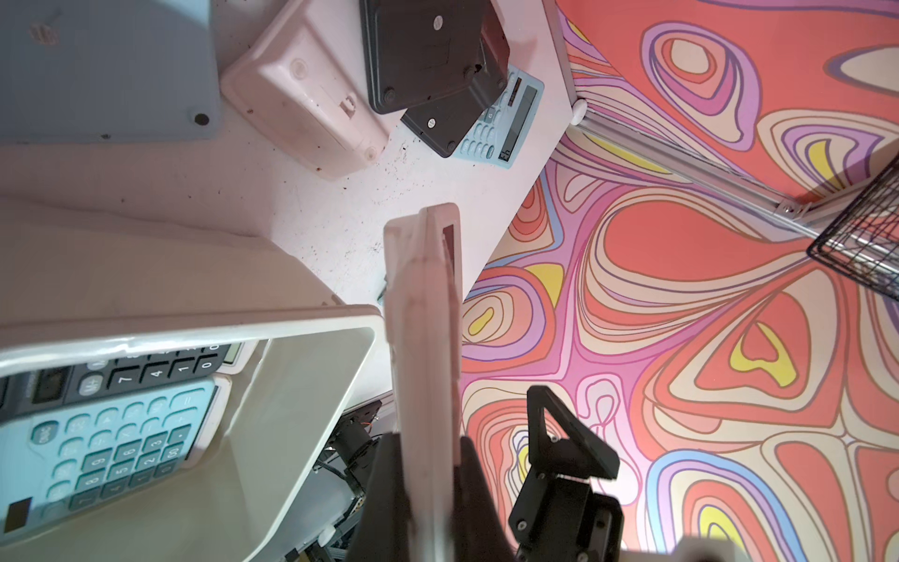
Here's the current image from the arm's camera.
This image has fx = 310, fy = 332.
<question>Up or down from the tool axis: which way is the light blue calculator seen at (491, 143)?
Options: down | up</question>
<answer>up</answer>
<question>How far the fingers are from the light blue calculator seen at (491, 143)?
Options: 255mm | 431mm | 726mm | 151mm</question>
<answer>431mm</answer>
